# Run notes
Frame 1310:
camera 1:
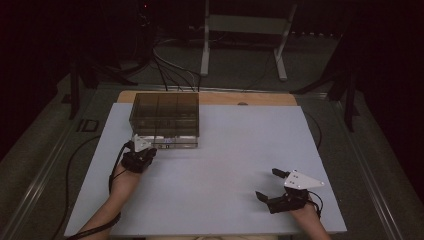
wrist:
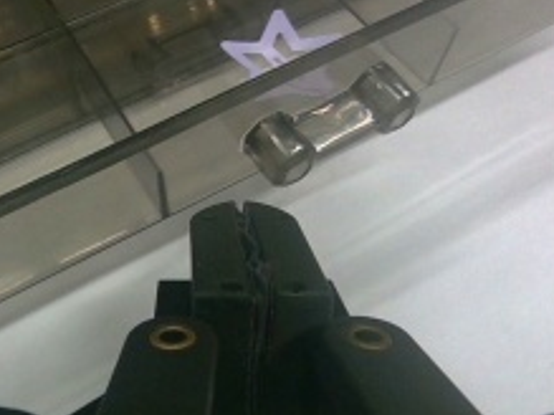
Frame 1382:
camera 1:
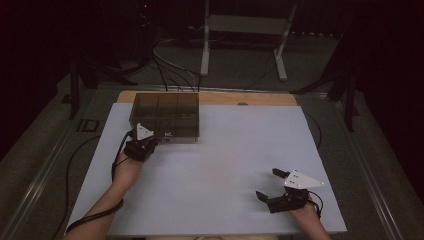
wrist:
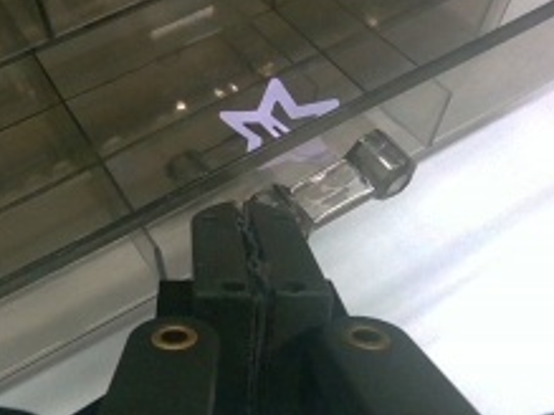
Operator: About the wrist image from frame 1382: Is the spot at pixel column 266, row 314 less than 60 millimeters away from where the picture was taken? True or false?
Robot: false
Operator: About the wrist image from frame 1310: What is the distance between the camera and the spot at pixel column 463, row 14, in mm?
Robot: 119 millimeters from the camera.
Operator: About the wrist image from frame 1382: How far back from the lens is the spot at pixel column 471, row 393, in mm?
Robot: Looks like 144 millimeters.
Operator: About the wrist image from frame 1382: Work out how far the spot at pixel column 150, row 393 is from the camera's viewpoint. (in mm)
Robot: It's about 60 millimeters away.
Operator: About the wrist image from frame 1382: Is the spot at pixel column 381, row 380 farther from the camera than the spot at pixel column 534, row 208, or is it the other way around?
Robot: The spot at pixel column 534, row 208 is further.
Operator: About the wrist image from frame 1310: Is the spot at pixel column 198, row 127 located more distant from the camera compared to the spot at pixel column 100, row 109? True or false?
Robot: false
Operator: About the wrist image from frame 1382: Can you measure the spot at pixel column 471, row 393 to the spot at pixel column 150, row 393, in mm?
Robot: About 108 millimeters, straight-line.
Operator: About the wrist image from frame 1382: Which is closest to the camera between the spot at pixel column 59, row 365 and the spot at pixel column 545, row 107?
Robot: The spot at pixel column 59, row 365 is nearer.
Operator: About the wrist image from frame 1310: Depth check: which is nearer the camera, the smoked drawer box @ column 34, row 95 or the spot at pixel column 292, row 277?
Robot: The spot at pixel column 292, row 277 is closer to the camera.
